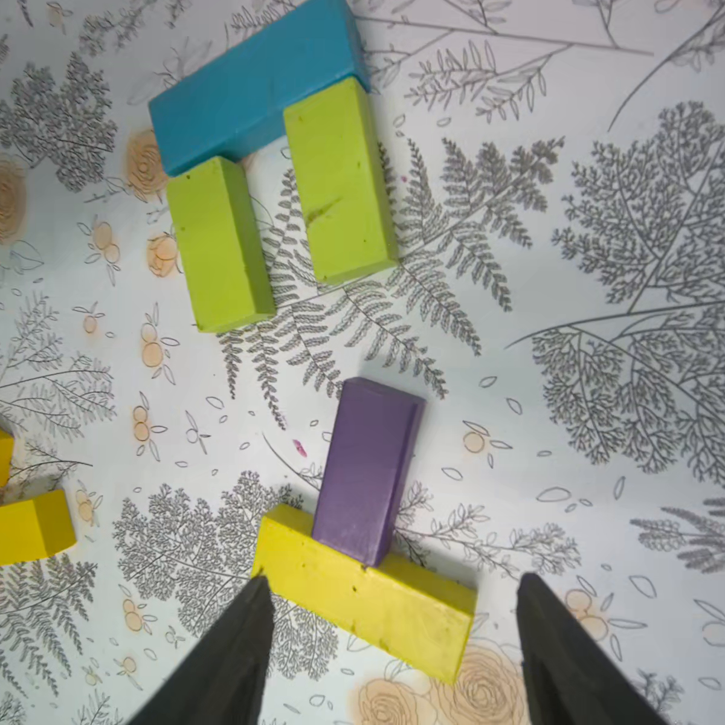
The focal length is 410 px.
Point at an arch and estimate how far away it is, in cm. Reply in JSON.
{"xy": [254, 81], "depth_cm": 15.1}
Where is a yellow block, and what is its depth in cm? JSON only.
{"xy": [367, 596], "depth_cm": 15.4}
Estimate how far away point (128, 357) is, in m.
0.20
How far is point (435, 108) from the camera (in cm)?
14.5
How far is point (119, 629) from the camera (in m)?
0.22
